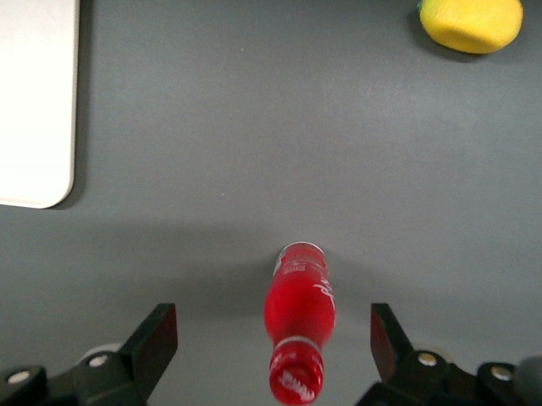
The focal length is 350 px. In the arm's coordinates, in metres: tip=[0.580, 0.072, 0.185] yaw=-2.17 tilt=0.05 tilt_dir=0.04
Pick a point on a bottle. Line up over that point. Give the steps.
Bottle: pixel (301, 307)
Going straight down, the gripper lands at: (289, 228)
Error right in the picture ≈ 0.013 m
Error up in the picture ≈ -0.025 m
Picture right, in the arm's axes = (cos(yaw), sin(yaw)) = (cos(-2.17), sin(-2.17)) = (-0.564, -0.826)
Picture up, in the arm's axes = (-sin(yaw), cos(yaw)) = (0.826, -0.564)
Move = error right × picture right + error up × picture up = 0.013 × (-0.564, -0.826) + (-0.025) × (0.826, -0.564) = (-0.028, 0.003) m
Target = tip + move = (0.580, 0.072) + (-0.028, 0.003) = (0.552, 0.075) m
Distance to move = √((-0.028)² + 0.003²) = 0.028 m
Already lined up (within 0.02 m)? 0.028 ≥ 0.02, so no
